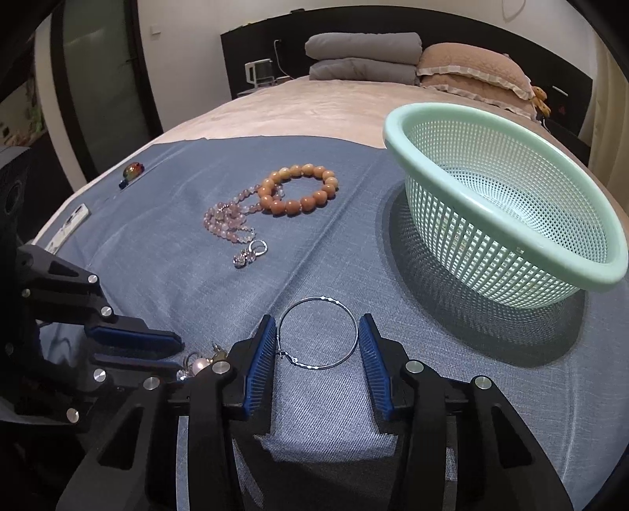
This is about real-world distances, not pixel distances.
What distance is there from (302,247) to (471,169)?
0.191m

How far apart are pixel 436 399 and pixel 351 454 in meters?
0.051

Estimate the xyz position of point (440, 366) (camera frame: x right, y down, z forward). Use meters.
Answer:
(0.063, 0.053, 0.101)

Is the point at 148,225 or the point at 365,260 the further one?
the point at 148,225

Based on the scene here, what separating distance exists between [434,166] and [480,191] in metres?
0.159

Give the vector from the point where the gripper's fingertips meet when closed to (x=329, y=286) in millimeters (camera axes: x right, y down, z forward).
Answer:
(8, -22, 12)

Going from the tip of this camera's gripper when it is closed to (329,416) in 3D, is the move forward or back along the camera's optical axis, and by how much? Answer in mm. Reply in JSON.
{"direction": "back", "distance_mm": 38}

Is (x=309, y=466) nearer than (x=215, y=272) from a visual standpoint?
Yes

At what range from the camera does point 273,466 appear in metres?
0.076

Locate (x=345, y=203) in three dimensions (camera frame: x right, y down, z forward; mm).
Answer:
(26, -47, 194)

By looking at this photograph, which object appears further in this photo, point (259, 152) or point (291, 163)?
point (259, 152)

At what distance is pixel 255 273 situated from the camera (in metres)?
0.151

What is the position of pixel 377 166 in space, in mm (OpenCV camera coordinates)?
(67, -99, 234)

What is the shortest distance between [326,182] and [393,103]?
1.507 ft

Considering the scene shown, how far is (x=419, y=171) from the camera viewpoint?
0.306 ft

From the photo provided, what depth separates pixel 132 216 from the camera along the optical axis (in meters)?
0.229

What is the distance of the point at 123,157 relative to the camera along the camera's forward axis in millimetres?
1154

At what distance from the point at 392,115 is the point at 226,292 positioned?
16.0 centimetres

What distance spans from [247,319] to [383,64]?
135.7cm

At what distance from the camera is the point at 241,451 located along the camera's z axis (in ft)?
0.263

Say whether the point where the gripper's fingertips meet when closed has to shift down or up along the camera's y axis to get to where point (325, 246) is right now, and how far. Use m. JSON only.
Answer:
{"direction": "up", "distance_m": 0.047}

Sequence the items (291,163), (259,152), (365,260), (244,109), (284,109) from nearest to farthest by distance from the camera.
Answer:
(365,260), (291,163), (259,152), (284,109), (244,109)

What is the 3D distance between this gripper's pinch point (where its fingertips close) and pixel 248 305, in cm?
4.1

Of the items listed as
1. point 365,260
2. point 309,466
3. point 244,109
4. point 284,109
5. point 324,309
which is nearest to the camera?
point 309,466

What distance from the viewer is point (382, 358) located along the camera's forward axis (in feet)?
0.266

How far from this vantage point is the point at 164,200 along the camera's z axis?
0.788 feet

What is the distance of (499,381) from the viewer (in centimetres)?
8.7
